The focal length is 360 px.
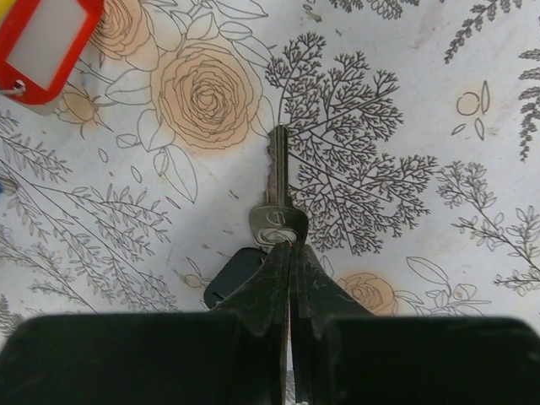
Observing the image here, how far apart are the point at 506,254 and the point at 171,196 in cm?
13.8

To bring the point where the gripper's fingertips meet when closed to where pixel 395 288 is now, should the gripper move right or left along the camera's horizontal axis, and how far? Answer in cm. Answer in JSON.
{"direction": "right", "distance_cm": 4.3}

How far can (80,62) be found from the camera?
5.53 inches

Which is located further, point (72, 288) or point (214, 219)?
point (72, 288)

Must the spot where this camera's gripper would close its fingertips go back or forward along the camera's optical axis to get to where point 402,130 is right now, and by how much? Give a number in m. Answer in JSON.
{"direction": "back", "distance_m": 0.027}

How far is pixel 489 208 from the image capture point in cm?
12.6

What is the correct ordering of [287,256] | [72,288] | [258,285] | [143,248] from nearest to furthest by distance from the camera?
[258,285] < [287,256] < [143,248] < [72,288]

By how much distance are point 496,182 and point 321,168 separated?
2.47 inches

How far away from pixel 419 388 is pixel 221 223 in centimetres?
13.4

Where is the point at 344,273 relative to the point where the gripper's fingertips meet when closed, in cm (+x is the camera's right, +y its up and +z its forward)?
(2.2, -1.1, 0.6)

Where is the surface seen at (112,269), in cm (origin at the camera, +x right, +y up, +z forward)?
(-7.9, -3.4, 18.8)

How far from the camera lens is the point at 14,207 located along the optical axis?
0.18 m

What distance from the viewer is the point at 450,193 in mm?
127

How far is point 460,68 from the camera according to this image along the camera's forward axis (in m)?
0.11

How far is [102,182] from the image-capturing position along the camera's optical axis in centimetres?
16.4

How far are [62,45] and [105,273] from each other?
0.11 m

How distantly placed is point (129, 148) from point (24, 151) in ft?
0.17

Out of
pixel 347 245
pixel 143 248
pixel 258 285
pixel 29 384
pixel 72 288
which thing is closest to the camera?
pixel 29 384

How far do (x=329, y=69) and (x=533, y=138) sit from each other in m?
0.07

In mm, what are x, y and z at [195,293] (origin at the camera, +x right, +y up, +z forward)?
(-36, -45, 182)

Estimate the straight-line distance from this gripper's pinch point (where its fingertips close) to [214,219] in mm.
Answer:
38

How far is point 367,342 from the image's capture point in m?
0.03

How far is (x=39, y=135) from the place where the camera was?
0.16 meters

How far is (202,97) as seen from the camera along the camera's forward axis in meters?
0.13

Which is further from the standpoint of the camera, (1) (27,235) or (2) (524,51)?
(1) (27,235)

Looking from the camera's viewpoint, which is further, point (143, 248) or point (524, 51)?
point (143, 248)

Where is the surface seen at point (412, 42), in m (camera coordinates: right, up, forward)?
(0.044, 0.049, 0.109)
